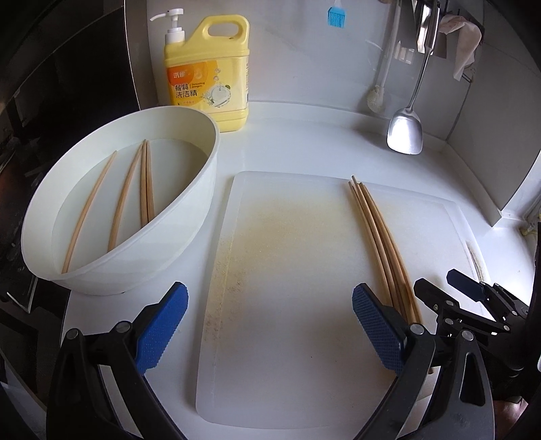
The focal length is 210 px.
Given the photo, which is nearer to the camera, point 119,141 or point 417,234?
point 417,234

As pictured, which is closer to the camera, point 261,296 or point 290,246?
point 261,296

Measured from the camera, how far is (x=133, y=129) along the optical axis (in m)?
0.27

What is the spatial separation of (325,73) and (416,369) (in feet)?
1.48

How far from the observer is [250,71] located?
12.61 inches

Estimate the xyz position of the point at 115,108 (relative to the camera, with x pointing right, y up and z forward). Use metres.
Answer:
(-0.301, 0.227, 0.269)

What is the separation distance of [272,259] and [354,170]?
0.21 m

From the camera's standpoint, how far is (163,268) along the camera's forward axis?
17.6 cm

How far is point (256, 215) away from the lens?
0.721 ft

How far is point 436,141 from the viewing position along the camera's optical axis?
396mm

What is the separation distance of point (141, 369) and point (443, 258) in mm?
306

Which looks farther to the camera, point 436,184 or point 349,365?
point 436,184

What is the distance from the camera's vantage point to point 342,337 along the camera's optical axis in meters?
0.15

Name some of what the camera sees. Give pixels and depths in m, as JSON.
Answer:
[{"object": "white oval basin", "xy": [142, 216], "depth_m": 0.194}, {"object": "desk", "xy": [304, 149], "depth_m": 0.326}]

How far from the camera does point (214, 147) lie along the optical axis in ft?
0.59

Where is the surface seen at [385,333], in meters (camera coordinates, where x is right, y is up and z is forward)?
(0.049, -0.046, 0.070)

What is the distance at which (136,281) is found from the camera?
0.497 feet

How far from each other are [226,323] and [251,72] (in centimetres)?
41.3
